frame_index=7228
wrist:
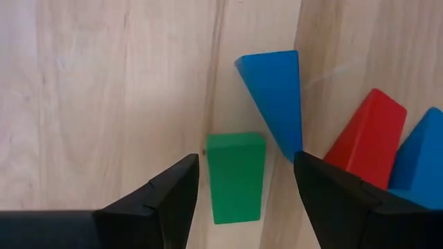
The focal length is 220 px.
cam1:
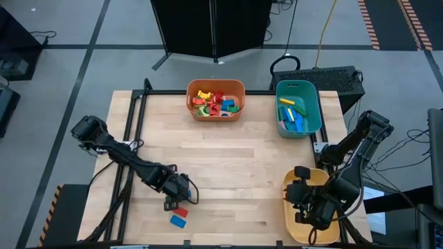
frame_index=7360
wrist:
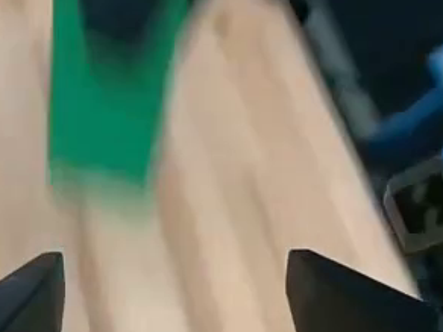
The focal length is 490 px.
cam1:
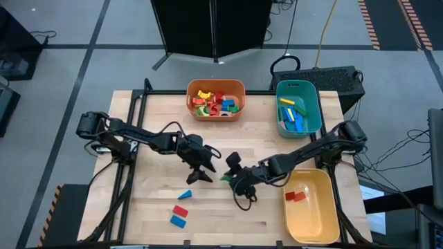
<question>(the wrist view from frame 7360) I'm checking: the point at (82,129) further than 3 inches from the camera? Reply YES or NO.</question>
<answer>YES</answer>
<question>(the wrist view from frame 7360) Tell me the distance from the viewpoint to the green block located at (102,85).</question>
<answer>4.5 inches</answer>
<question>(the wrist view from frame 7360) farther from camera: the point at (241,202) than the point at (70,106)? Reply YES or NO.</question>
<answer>YES</answer>
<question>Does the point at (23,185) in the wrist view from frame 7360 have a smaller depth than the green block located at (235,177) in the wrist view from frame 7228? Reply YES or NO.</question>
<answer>NO</answer>
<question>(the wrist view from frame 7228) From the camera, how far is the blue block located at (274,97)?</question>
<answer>4.0 inches</answer>
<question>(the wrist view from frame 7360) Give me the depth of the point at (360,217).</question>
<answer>13.6 inches</answer>
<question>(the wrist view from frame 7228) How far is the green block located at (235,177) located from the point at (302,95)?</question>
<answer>2.5 inches</answer>
